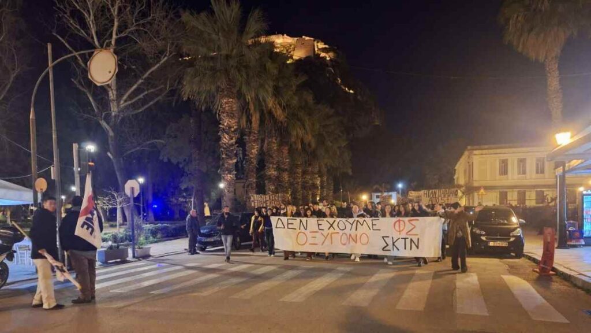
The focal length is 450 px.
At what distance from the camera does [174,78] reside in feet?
88.3

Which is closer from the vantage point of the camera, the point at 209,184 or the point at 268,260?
the point at 268,260

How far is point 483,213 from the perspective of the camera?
1741 centimetres

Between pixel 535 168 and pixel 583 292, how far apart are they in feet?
140

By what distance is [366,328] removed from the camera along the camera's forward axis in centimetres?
673

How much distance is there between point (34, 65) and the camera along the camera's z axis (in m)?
30.1

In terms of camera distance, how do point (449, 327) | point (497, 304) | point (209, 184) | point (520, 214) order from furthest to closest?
point (209, 184), point (520, 214), point (497, 304), point (449, 327)

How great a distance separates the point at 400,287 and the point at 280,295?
2716 mm

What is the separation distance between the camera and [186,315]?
24.9 feet

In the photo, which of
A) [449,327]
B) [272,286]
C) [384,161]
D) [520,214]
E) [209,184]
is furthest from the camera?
[384,161]

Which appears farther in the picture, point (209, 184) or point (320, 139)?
point (209, 184)

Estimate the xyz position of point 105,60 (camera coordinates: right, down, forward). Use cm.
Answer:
(-484, -270, 1156)

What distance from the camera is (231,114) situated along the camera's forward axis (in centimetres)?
2220

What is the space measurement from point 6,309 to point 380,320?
7.02 m

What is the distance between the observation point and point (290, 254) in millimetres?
15898

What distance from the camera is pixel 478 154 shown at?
50.0 meters

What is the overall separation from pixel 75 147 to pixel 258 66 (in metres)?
10.7

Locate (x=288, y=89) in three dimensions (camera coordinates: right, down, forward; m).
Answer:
(-0.43, -4.59, 27.19)

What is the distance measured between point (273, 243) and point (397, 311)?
8.79m

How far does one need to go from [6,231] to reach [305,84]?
34257mm

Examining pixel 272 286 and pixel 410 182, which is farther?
pixel 410 182

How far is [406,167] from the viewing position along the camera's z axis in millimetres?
64750

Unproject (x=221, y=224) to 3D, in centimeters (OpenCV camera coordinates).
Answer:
(-241, 189, 1475)
